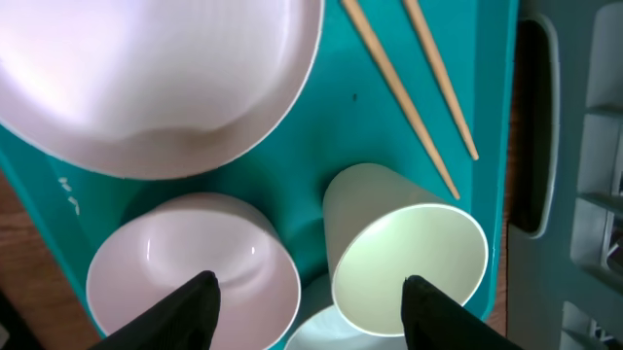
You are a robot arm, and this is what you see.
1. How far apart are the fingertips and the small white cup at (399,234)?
I'd put it at 0.12 m.
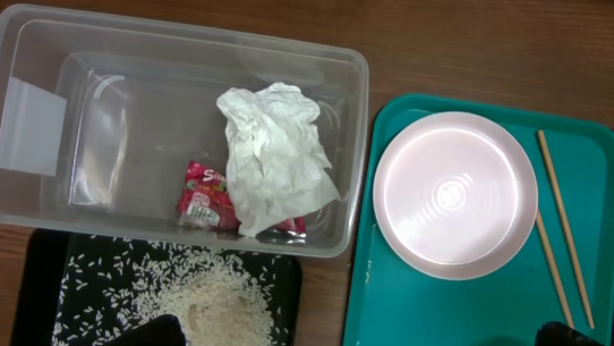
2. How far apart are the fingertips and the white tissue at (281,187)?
I'd put it at 0.30 m.
